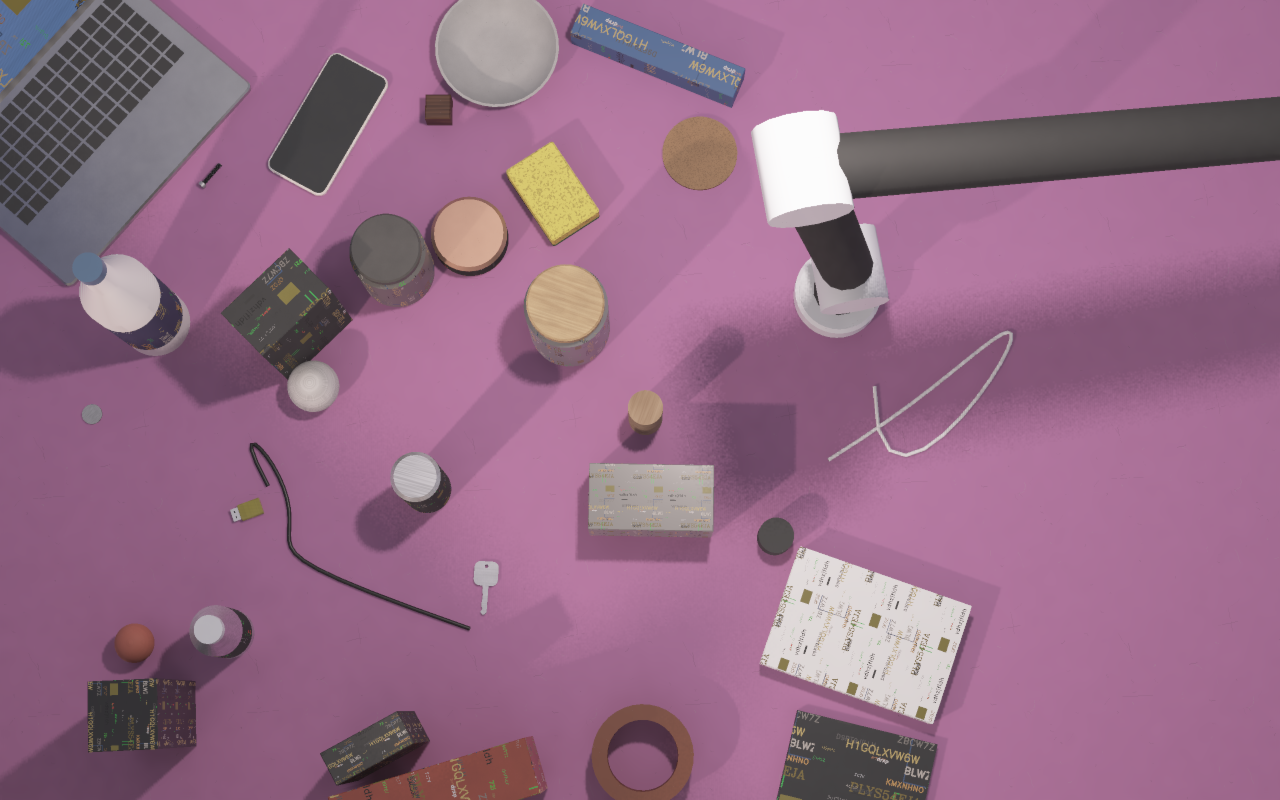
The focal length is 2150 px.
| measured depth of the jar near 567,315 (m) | 2.25 |
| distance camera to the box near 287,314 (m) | 2.23 |
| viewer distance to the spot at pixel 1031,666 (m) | 2.35 |
